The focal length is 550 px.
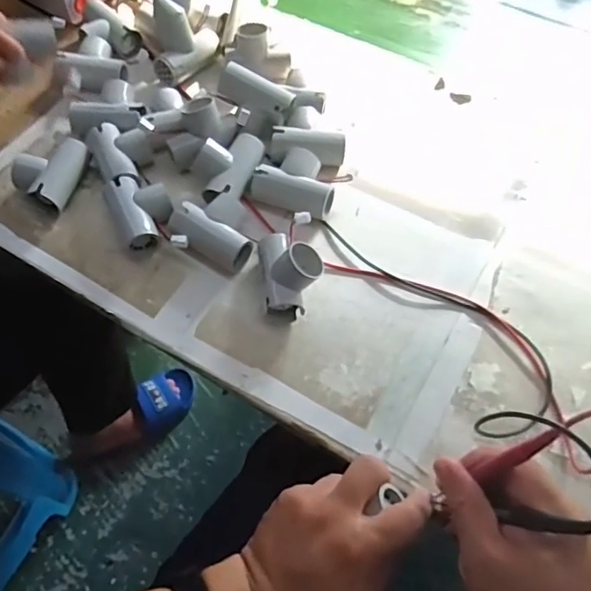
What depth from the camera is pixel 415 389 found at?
17.53 inches

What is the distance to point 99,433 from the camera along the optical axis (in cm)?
103.2

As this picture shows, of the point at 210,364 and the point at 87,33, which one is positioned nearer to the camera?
the point at 210,364

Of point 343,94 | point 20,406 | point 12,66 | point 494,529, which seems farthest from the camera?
point 20,406

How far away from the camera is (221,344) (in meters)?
0.461

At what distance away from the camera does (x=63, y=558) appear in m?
1.032

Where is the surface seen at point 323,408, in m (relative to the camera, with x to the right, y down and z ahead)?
(0.022, 0.090, 0.437)

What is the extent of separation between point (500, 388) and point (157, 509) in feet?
2.818

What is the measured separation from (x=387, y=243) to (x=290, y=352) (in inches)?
5.86

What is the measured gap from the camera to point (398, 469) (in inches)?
16.35

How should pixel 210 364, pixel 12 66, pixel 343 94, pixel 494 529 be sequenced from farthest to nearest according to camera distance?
pixel 343 94 > pixel 12 66 > pixel 210 364 > pixel 494 529

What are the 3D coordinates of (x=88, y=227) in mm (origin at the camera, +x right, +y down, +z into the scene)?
(-201, -66, 529)

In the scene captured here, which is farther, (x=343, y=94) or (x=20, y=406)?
(x=20, y=406)

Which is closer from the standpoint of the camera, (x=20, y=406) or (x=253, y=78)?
(x=253, y=78)

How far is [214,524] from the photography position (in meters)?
0.528

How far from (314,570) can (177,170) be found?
39.7cm

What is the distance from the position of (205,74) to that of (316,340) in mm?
366

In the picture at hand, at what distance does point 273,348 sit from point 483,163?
11.97 inches

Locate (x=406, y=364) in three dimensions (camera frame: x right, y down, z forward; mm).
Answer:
(92, 57, 458)

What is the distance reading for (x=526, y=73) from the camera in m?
0.672

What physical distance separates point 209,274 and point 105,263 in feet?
0.339

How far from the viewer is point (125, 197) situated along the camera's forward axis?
1.651 ft

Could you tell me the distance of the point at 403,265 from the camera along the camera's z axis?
20.24 inches
